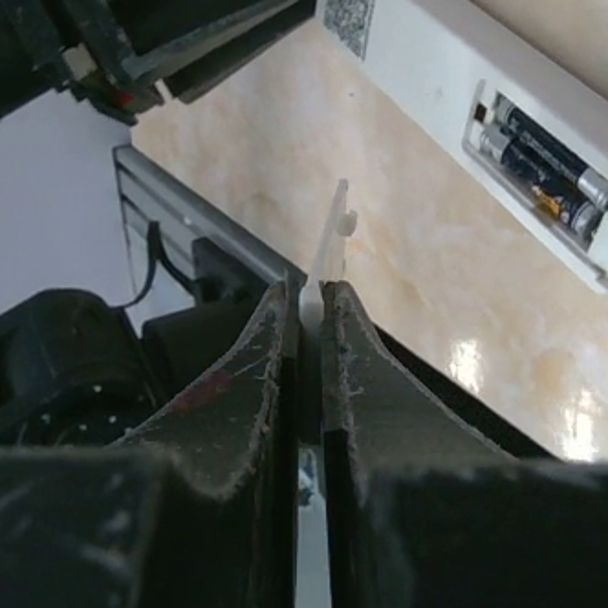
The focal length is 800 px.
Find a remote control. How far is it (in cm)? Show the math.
Position in the image: (422, 54)
Opposite edges: (462, 166), (543, 55)
Apparent size = √((543 - 462)² + (166 - 55)²) = 137 px
Physical size ≈ 3.9 cm
Distance = focal length · physical size / apparent size = 800 · 3.9 / 137 = 22.8 cm
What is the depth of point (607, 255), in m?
0.192
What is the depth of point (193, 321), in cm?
42.1
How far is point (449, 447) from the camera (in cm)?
7.4
